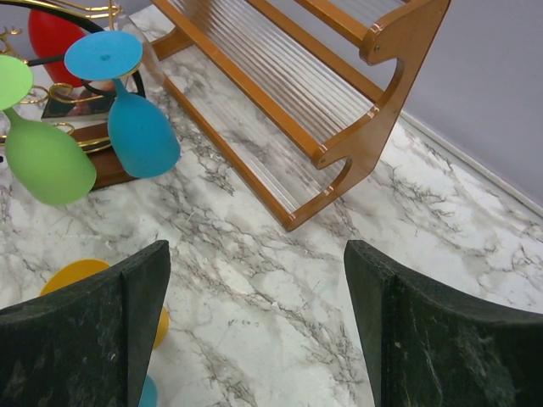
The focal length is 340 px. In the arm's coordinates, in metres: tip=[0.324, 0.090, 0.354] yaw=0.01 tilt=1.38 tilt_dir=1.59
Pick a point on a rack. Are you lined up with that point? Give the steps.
Rack: pixel (283, 171)
Spot straight below the gripper: (267, 341)
Error right in the image ≈ 0.028 m
Error up in the image ≈ 0.270 m
Image right, in the arm's axes = (cos(yaw), sin(yaw)) = (cos(0.01), sin(0.01)) = (1.000, 0.010)
Image up, in the arm's axes = (-sin(yaw), cos(yaw)) = (-0.010, 1.000)
Move = error right · image right + error up · image up = 0.028 · (1.000, 0.010) + 0.270 · (-0.010, 1.000) = (0.025, 0.270) m
Target = tip + move = (0.324, 0.090) + (0.025, 0.270) = (0.349, 0.360) m
Distance to move = √(0.025² + 0.270²) = 0.271 m
Lined up (within 0.02 m)? 0.271 ≥ 0.02, so no
